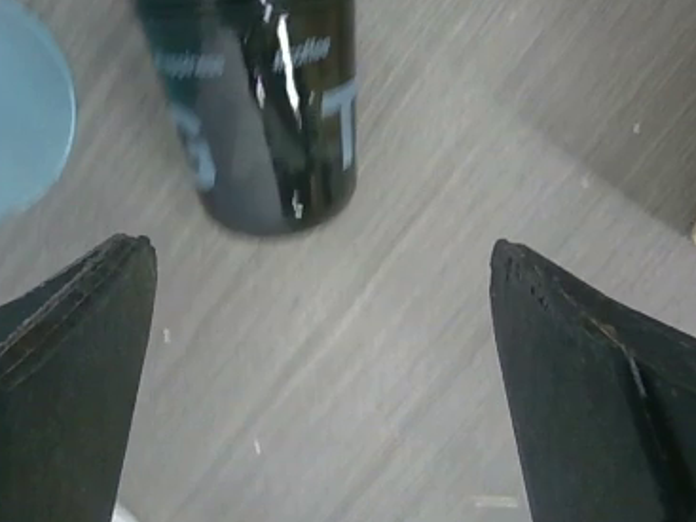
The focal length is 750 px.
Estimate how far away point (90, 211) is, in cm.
34.4
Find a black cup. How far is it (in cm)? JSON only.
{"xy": [249, 27], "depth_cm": 24.9}
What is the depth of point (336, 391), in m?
0.364
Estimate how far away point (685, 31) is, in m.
0.332
